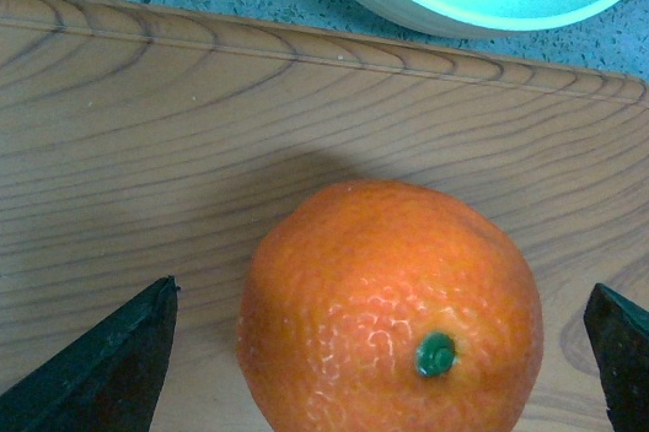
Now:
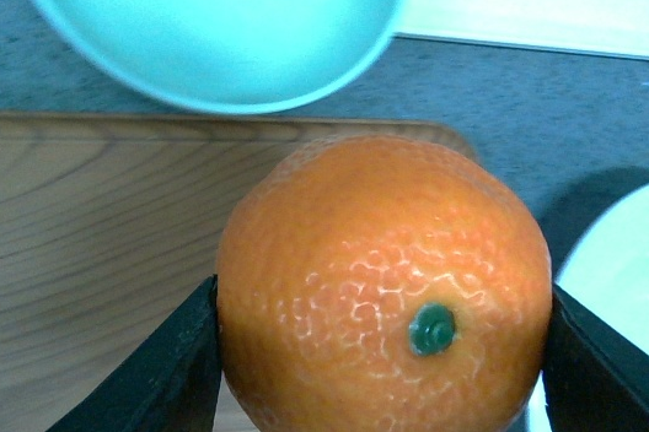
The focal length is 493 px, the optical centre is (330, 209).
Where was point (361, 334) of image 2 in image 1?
moved
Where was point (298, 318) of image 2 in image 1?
moved
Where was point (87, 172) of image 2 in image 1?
[266, 90]
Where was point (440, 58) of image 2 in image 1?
[641, 4]
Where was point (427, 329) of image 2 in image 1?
moved
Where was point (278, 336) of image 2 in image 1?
moved
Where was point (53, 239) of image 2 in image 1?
[224, 166]
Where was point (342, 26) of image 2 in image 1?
out of view
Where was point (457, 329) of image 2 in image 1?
moved
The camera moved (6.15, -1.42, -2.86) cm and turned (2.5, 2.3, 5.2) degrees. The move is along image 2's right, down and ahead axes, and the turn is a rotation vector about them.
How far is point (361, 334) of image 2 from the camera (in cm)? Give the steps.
Match in image 1: it moved, so can't triangulate
Depth ~ 7.8 cm
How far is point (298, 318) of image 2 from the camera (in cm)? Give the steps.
Match in image 1: it moved, so can't triangulate
Depth ~ 8.0 cm
